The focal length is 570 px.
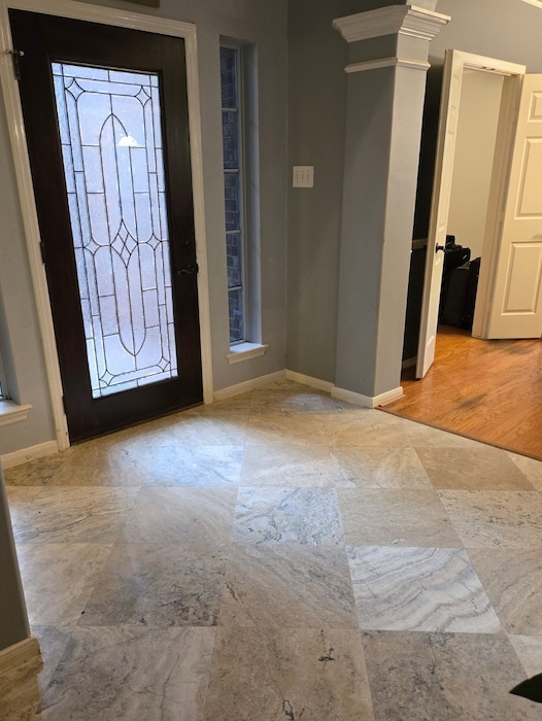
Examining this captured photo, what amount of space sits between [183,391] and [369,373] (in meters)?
1.14

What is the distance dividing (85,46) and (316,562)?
2472 mm

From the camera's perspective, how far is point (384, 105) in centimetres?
304

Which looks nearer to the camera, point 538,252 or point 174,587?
point 174,587

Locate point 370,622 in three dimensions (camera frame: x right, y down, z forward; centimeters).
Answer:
(32, 84, 176)

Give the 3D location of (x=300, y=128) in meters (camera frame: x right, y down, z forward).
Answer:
(0.18, -1.42, 3.54)

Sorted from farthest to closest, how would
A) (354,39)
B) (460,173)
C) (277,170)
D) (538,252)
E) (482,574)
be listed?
(460,173) > (538,252) > (277,170) > (354,39) > (482,574)

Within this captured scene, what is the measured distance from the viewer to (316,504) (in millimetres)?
2438

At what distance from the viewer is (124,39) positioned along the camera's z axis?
9.12ft

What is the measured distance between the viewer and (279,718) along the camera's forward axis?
1445mm

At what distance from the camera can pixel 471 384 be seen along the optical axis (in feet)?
12.7

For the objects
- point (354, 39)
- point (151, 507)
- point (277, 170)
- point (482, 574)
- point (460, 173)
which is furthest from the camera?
point (460, 173)

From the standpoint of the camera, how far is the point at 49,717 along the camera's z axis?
145 centimetres

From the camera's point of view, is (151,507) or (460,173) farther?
(460,173)

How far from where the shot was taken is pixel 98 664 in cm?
161

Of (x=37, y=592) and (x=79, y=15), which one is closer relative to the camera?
(x=37, y=592)

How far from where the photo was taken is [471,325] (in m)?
5.33

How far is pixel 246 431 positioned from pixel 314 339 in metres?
0.92

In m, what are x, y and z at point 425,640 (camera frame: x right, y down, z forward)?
(0.47, 0.86, 1.69)

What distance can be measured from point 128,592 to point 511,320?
162 inches

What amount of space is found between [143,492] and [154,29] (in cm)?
225

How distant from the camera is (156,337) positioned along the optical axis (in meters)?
3.23

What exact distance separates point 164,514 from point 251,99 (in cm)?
246
